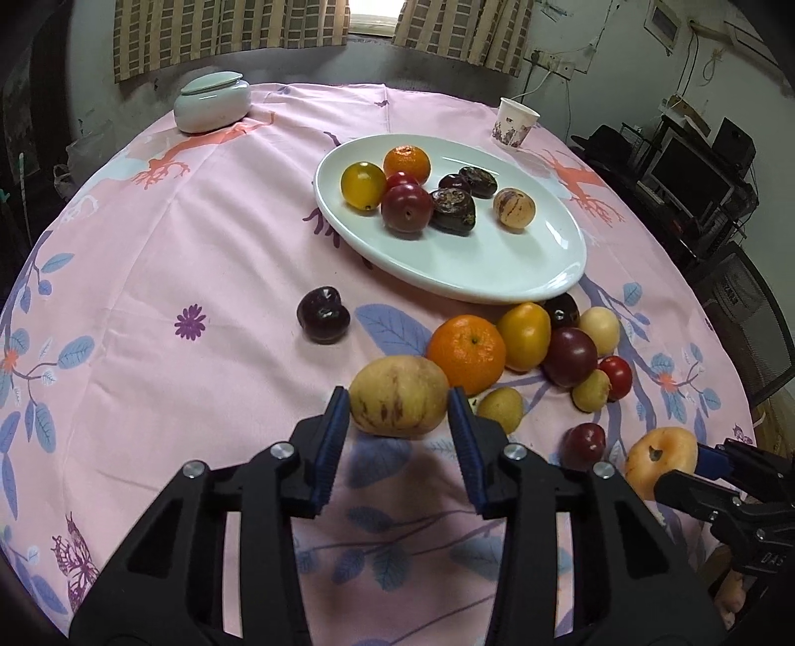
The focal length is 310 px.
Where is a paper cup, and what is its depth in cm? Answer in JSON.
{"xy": [516, 122], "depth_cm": 39.8}
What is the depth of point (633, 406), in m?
0.18
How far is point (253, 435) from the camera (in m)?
0.14
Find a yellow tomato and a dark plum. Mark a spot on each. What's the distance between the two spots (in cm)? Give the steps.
Yellow tomato: at (524, 335), depth ≈ 16.8 cm
Dark plum: at (323, 314), depth ≈ 16.8 cm
Difference across the image ≈ 11.6 cm
Depth difference = 16.8 - 16.8 = 0.0 cm
Distance = √(difference across the image² + depth difference²) = √(11.6² + 0.0²) = 11.6 cm
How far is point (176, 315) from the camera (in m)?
0.17
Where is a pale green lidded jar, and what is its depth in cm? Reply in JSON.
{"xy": [213, 101], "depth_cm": 31.5}
